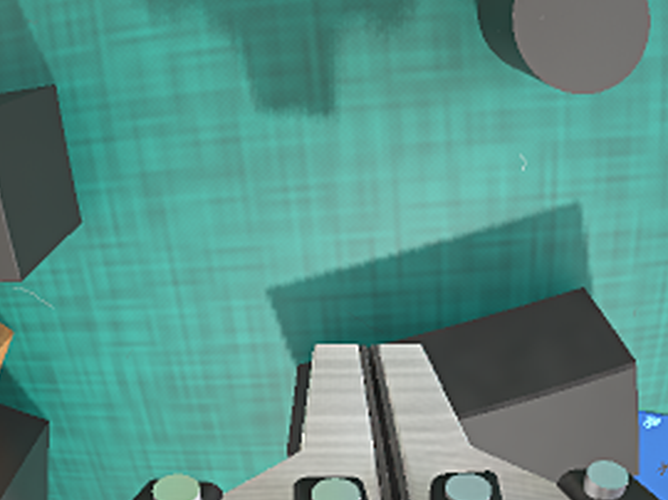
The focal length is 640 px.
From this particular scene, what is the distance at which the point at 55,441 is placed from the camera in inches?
7.28

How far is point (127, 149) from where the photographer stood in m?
0.148

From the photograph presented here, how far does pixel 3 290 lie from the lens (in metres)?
0.164

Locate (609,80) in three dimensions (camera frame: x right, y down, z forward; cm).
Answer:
(5.2, -3.1, 10.9)

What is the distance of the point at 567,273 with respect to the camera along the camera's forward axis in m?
0.159

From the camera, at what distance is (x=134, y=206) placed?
0.503 feet

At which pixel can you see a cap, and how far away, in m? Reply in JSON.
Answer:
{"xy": [567, 18], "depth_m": 0.105}

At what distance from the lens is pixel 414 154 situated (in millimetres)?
147

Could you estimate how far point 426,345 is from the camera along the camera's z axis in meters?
0.159

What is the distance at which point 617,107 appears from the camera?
142mm

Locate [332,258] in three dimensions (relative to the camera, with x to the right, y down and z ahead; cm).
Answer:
(0.0, 0.2, 15.8)

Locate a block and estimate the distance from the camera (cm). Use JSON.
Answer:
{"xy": [530, 387], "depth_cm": 13.1}
